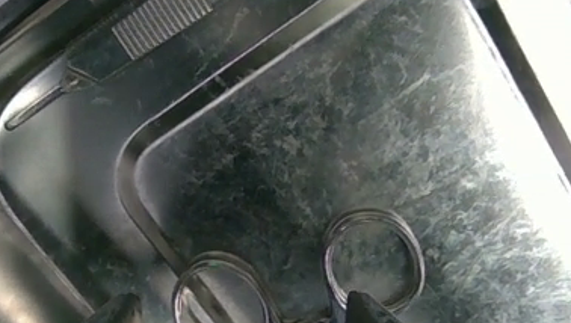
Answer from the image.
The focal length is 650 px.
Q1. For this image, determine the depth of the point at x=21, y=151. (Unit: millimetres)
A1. 146mm.

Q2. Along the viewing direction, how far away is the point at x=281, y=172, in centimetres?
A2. 15.2cm.

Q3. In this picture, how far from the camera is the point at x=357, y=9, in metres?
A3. 0.142m.

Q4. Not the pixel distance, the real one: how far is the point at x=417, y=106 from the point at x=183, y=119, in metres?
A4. 0.052m.

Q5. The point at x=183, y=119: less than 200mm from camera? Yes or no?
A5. Yes.

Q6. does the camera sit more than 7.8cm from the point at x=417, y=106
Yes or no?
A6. Yes.

